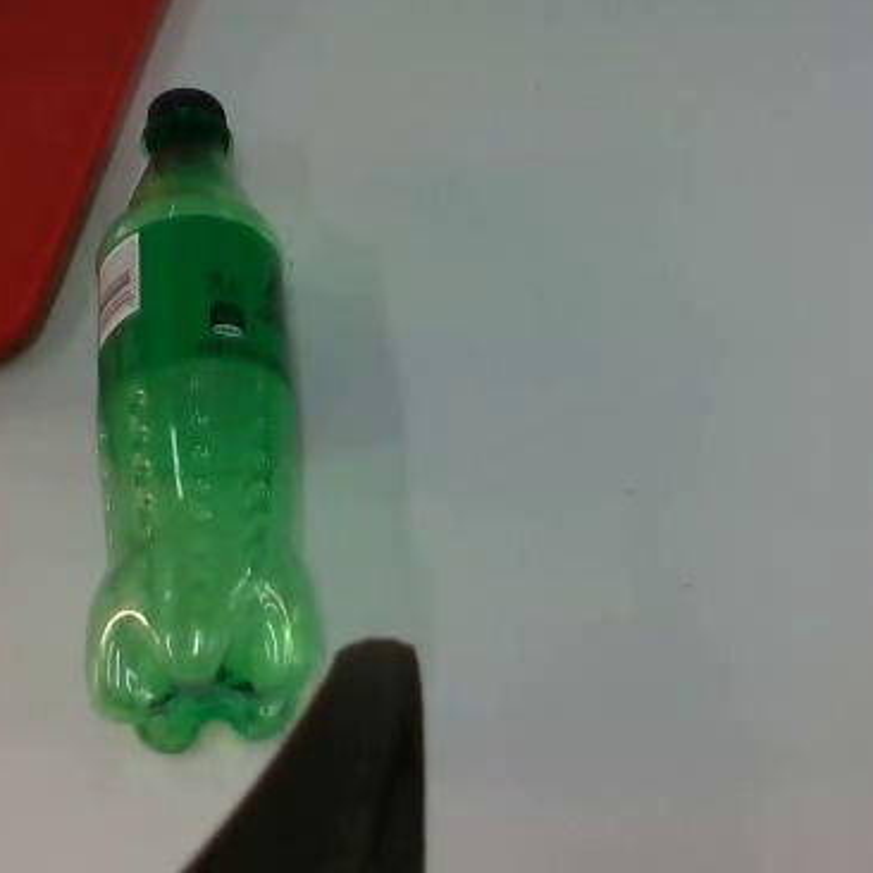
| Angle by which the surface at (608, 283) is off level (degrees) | 0 |
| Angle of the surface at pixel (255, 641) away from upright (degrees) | 40 |
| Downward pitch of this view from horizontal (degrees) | 54 |
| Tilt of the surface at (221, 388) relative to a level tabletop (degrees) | 25 |
